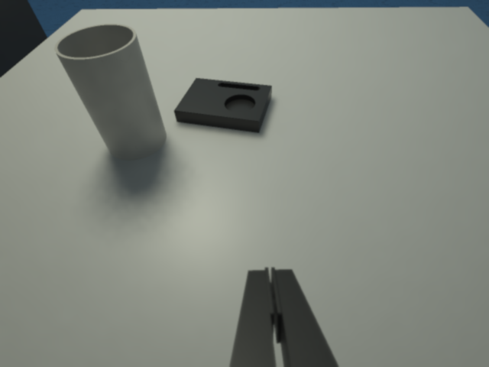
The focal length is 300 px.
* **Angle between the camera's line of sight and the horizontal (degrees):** 49
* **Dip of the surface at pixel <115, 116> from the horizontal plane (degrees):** 89
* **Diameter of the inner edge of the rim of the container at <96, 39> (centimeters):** 6.8
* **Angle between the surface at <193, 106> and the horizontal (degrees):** 0
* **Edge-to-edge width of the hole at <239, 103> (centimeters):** 4.0
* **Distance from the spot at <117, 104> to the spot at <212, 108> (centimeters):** 11.9
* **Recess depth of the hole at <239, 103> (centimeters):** 0.8
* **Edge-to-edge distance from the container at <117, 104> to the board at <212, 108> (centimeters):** 1.9
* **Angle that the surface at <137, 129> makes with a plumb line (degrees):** 1
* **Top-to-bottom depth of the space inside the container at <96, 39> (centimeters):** 11.8
